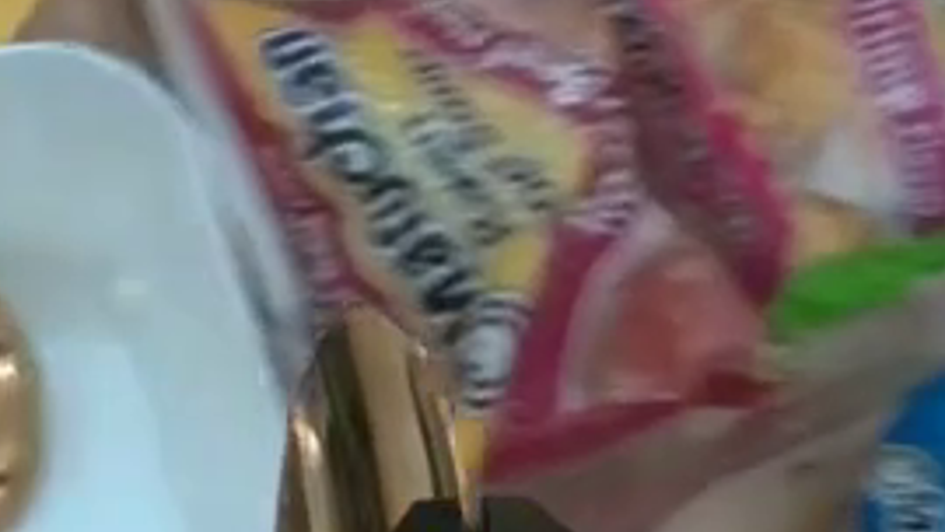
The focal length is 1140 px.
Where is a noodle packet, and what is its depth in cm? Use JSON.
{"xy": [421, 96], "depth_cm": 22.3}
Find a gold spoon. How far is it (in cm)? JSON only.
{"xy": [376, 407], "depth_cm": 11.1}
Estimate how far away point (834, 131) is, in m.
0.268
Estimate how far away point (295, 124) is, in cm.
21.8
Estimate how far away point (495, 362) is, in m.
0.206
